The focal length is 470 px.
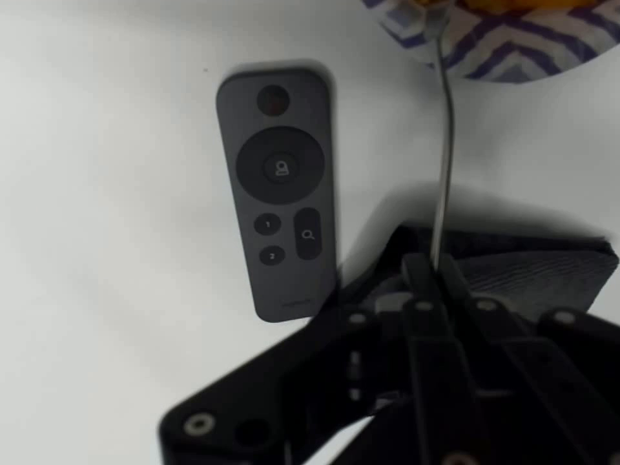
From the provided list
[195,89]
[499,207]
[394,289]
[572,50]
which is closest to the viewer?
[572,50]

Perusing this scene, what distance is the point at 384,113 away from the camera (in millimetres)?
209

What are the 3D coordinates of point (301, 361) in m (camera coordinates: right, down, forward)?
(-0.002, 0.028, 0.102)

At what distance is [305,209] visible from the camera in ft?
0.742

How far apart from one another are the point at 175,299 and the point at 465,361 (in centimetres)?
19.2

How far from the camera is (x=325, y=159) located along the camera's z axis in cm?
21.1

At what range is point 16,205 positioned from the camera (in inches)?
8.33

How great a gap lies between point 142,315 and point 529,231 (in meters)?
0.221

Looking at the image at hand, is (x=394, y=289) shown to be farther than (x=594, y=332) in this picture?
Yes

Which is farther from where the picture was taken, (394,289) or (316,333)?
(394,289)

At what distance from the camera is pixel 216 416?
0.088 meters

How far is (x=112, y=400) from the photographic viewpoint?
299 mm

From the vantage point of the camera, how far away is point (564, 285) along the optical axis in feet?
0.825

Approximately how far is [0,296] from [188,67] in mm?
149

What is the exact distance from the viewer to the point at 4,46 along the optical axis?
17.4 centimetres

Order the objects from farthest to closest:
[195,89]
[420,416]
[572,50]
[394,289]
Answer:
1. [394,289]
2. [195,89]
3. [572,50]
4. [420,416]

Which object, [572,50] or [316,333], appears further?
[572,50]

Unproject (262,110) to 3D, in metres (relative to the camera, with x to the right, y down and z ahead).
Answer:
(-0.019, -0.050, 0.194)

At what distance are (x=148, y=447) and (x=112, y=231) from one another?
164 mm

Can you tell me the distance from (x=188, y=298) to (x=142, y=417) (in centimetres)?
10.9

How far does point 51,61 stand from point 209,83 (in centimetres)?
5.6

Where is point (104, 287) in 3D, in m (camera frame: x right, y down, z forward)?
(-0.103, 0.028, 0.245)

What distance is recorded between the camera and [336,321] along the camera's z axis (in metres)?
0.118
